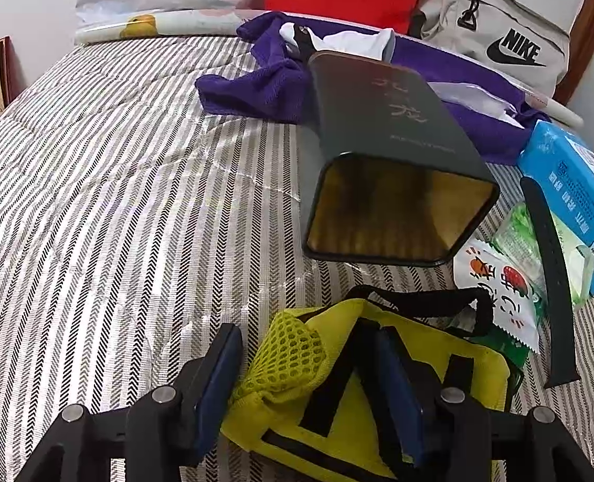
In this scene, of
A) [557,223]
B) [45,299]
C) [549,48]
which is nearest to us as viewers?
[45,299]

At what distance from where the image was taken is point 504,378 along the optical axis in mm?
101

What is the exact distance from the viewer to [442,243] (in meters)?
0.147

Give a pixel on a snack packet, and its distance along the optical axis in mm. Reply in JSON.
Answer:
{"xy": [504, 302], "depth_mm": 138}

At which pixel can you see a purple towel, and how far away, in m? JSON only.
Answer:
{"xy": [263, 87], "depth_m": 0.201}

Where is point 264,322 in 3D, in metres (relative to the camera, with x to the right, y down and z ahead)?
(-0.014, 0.034, 0.132)

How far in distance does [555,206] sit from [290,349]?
0.257 meters

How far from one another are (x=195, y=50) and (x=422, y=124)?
0.296 metres

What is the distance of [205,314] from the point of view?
0.129 metres

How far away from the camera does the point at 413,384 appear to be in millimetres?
78

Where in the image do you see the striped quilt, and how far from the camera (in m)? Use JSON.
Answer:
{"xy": [79, 202], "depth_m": 0.155}

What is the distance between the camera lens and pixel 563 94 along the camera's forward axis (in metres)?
0.545

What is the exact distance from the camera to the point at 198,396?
2.95 inches

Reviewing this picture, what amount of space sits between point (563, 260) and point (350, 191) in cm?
14.8

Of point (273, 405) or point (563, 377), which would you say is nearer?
point (273, 405)

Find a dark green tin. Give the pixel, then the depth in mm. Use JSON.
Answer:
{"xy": [394, 139], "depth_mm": 117}

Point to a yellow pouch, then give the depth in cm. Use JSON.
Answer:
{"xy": [362, 392], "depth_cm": 10.4}

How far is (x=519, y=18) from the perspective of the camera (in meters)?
0.357

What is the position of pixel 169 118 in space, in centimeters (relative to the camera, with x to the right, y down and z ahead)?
(-9.6, -9.1, 21.5)

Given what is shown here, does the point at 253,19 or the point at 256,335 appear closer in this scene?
the point at 256,335

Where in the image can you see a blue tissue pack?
[588, 197]

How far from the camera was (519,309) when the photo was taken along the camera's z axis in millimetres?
137

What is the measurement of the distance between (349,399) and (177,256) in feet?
0.322
